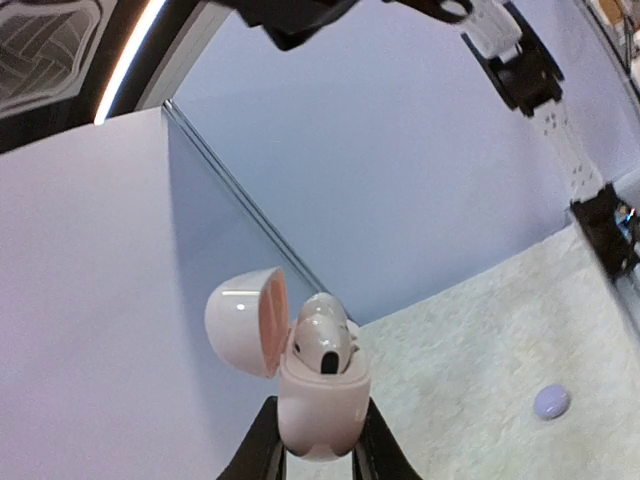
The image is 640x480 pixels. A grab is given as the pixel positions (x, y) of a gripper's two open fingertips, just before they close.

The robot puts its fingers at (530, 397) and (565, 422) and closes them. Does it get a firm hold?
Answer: Yes

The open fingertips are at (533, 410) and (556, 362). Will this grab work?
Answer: No

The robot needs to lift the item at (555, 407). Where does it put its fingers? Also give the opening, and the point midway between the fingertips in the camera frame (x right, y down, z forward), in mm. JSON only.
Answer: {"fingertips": [[529, 417], [574, 389]], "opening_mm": 72, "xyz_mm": [317, 228, 344]}

